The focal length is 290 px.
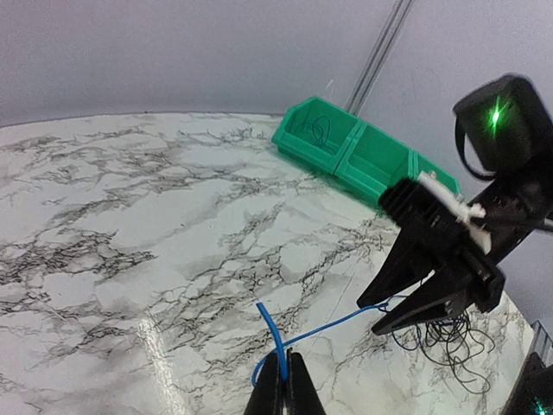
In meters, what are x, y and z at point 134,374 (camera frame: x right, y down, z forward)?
(-0.122, 0.133, 0.195)

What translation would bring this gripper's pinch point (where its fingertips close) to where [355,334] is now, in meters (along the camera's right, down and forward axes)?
(0.080, 0.080, 0.204)

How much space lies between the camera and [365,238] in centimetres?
42.4

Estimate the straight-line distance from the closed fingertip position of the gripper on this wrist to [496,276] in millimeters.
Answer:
159

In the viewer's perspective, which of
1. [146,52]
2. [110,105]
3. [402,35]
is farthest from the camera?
[402,35]

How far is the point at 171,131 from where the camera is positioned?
1.506ft

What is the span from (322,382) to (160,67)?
21.44 inches

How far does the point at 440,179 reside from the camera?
1.805 ft

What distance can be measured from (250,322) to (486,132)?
26.1 cm

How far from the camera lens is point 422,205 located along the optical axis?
5.46 inches

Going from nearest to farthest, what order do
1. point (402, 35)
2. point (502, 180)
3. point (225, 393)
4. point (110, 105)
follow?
point (502, 180) < point (225, 393) < point (110, 105) < point (402, 35)

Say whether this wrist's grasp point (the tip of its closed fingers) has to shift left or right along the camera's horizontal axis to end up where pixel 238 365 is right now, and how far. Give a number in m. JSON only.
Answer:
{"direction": "left", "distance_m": 0.040}

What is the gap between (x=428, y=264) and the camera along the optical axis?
0.220 metres

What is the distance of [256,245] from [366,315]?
6.14 inches

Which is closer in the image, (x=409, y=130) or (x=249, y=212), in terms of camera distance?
(x=249, y=212)

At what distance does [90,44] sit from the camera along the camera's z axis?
35.5cm

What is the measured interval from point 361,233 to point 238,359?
269 mm

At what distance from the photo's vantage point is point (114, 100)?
452mm

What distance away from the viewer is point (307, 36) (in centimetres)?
55.7

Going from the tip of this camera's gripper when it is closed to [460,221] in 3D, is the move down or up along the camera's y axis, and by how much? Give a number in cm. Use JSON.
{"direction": "up", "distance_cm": 4.8}

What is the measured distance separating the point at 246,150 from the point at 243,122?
103 millimetres

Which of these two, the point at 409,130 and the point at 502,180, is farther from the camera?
the point at 409,130

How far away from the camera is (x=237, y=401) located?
209mm

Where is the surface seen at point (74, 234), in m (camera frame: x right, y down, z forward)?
(-0.227, 0.023, 0.263)

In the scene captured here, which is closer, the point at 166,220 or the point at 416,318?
the point at 416,318

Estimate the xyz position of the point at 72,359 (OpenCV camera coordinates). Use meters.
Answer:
(-0.176, 0.122, 0.180)

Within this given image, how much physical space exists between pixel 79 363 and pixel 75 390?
24mm
